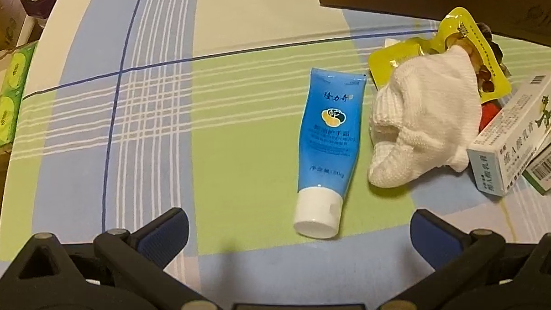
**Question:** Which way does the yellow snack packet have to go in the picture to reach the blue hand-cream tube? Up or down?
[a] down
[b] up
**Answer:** [a]

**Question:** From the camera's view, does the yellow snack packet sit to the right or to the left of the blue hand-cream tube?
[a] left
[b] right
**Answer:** [b]

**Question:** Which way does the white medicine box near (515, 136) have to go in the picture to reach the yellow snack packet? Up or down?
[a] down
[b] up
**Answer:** [b]

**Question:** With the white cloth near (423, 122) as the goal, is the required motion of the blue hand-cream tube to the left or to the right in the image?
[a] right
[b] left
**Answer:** [a]

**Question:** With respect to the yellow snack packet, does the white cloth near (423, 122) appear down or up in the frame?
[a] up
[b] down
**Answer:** [b]

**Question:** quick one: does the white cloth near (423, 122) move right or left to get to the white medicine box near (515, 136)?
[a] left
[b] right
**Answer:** [b]

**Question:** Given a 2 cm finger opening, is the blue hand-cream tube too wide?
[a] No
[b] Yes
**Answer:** [b]

